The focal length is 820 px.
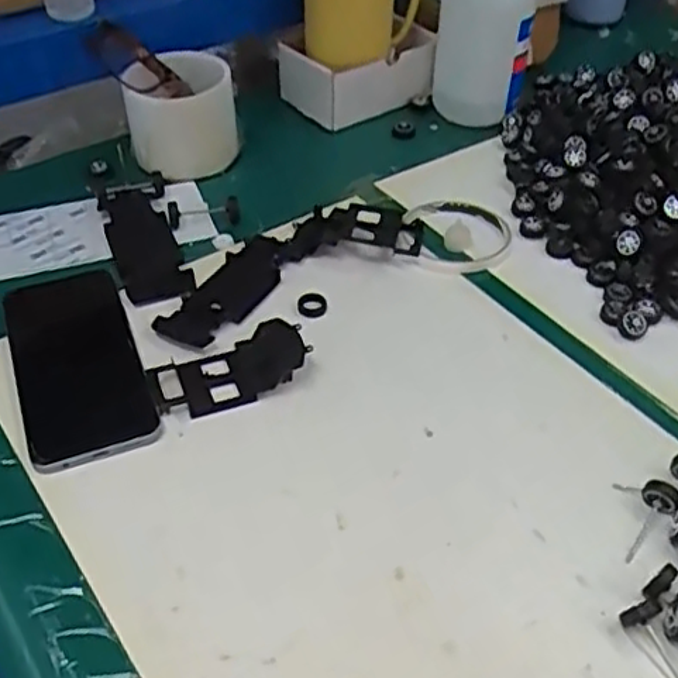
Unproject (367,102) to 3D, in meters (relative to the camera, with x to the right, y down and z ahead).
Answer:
(0.025, -0.212, 0.739)

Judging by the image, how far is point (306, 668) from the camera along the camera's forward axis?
37.9 cm

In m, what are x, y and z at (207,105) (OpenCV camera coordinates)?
(-0.102, -0.182, 0.641)

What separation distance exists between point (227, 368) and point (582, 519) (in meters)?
0.23

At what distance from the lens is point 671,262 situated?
56.7cm

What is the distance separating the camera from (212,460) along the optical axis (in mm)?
473

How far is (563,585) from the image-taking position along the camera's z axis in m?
0.41

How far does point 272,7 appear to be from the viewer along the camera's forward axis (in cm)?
81.9

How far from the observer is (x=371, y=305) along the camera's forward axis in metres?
0.56

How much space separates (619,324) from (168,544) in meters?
0.32

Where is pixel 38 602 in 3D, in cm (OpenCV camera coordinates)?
(-14.8, 13.0, 40.3)

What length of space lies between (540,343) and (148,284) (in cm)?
26.9

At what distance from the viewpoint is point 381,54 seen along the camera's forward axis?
74.7 centimetres

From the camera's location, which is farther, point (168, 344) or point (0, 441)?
point (168, 344)

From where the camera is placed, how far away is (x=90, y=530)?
0.44 meters

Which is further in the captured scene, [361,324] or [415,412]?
[361,324]

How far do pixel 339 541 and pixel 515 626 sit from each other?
0.10 m

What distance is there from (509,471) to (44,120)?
0.68 m

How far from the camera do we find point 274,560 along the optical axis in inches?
16.59

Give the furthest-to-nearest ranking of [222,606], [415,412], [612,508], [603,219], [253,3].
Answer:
1. [253,3]
2. [603,219]
3. [415,412]
4. [612,508]
5. [222,606]

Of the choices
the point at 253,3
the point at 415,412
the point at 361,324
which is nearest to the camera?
the point at 415,412

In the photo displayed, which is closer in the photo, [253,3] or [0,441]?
[0,441]

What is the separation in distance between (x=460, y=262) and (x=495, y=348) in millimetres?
86
